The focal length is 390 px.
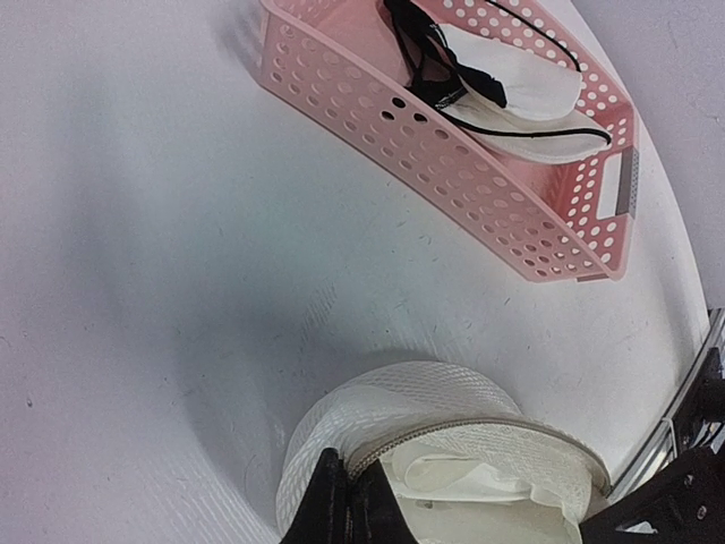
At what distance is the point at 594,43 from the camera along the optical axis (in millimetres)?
446

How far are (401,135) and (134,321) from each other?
192mm

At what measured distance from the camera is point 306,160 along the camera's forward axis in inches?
9.80

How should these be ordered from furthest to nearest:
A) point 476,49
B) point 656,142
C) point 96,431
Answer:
point 656,142
point 476,49
point 96,431

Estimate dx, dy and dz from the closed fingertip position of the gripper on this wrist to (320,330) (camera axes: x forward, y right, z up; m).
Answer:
(0.139, -0.019, 0.014)

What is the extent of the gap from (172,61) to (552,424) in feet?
1.356

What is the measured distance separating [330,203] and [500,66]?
18.9cm

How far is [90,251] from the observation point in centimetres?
19.3

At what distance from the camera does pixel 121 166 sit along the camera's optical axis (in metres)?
0.207

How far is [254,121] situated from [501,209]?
0.172 metres

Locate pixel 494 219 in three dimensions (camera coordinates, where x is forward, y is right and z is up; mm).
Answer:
(248, 95, 32)

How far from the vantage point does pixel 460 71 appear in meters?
0.252

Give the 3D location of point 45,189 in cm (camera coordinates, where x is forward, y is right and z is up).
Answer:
(18.7, -19.3, 4.8)

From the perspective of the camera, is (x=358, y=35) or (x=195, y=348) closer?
(x=195, y=348)

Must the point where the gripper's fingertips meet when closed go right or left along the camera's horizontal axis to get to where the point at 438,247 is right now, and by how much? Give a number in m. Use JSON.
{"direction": "right", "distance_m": 0.062}

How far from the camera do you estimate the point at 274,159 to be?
242mm

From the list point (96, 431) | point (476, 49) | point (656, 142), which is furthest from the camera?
point (656, 142)

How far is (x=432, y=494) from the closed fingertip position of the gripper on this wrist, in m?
0.119

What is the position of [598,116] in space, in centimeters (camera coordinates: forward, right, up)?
(31.5, 24.7, 15.1)

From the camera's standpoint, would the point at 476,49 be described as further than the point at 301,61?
Yes

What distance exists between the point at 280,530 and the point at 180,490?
0.215 feet

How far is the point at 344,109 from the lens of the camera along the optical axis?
227 mm

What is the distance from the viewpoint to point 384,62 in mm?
287

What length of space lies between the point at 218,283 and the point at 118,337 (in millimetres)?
68

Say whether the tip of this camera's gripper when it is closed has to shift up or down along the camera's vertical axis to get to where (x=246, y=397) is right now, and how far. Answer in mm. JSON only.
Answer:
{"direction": "down", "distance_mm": 23}

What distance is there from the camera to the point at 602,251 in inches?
9.60

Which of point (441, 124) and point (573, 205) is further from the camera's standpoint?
point (573, 205)
